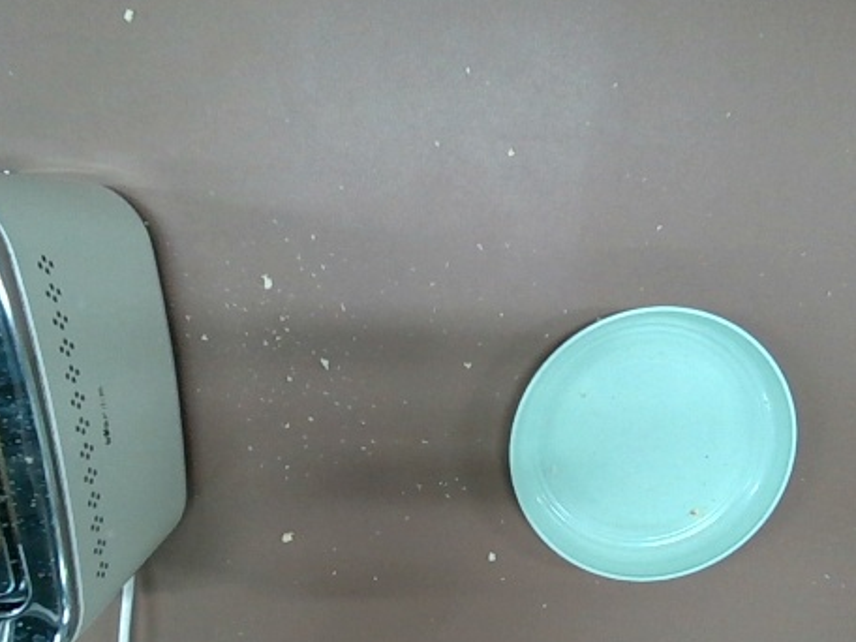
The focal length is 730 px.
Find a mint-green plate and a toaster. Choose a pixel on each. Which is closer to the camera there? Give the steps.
Mint-green plate: at (652, 449), depth ≈ 51.8 cm
Toaster: at (30, 267), depth ≈ 32.5 cm
Depths: 32.5 < 51.8
Answer: toaster
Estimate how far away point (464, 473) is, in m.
0.525
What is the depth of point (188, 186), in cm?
46.7
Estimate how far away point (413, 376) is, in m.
0.505
